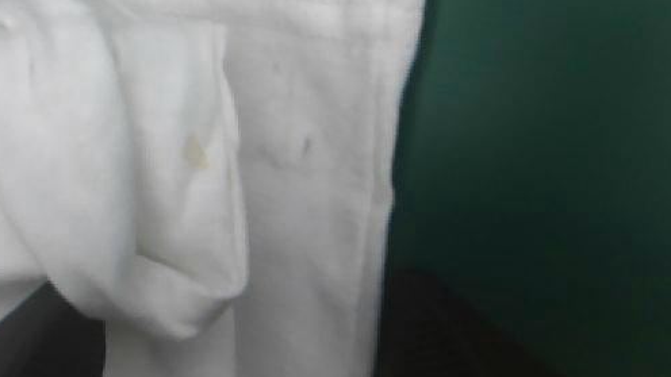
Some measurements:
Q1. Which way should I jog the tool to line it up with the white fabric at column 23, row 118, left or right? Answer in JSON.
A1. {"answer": "left"}

